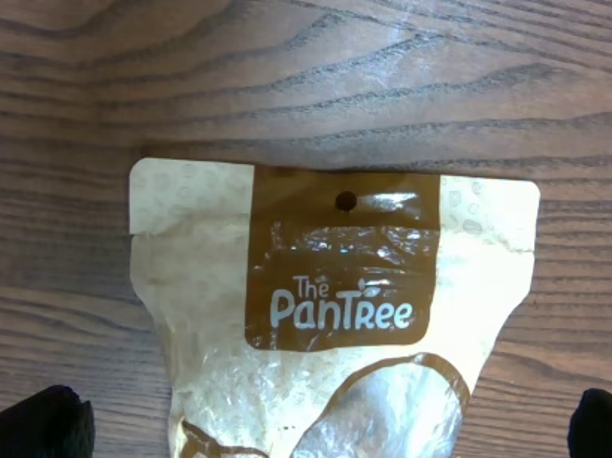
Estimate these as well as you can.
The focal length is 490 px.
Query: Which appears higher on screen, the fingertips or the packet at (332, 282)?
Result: The packet at (332, 282) is higher in the image.
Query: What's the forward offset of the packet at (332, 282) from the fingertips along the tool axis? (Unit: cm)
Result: Looks like 7.9 centimeters.
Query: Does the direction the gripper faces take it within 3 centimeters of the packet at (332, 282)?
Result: yes
